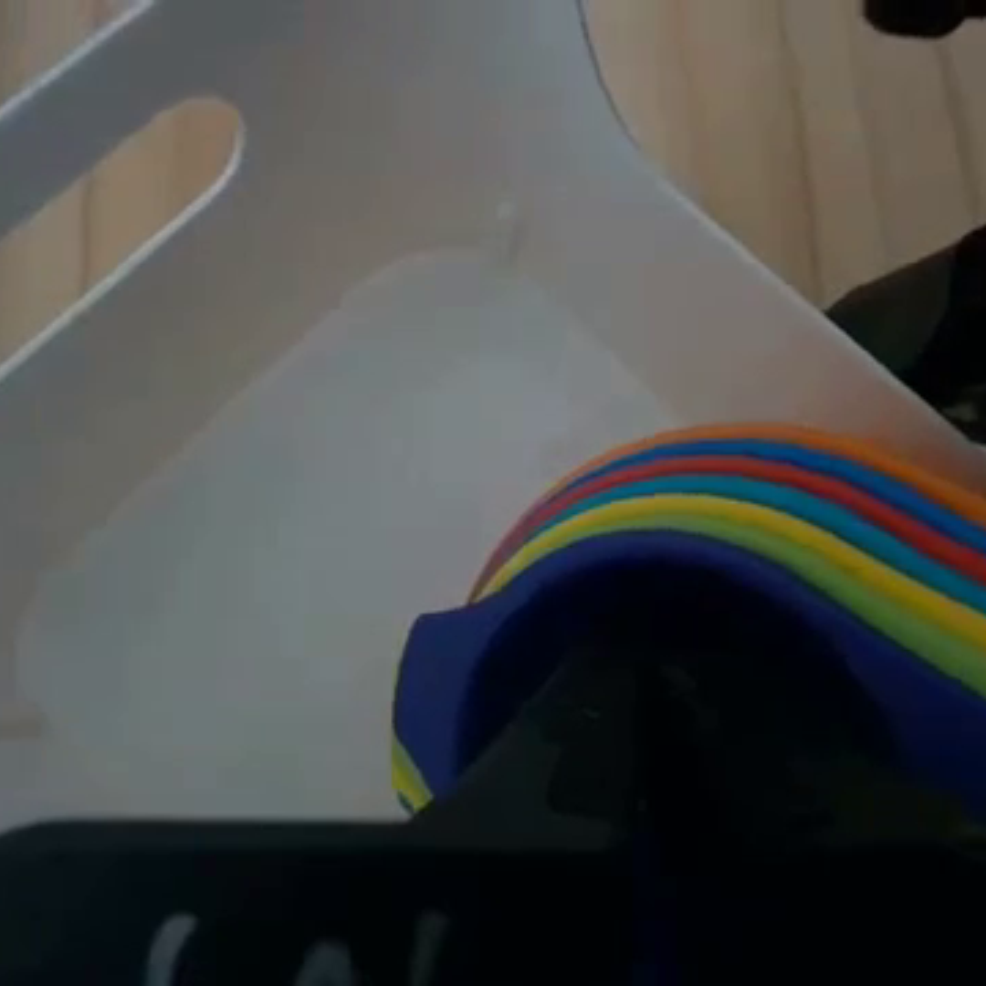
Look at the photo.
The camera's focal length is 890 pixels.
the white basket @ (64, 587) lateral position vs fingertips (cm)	left: 10.4
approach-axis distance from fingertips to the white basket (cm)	5.1
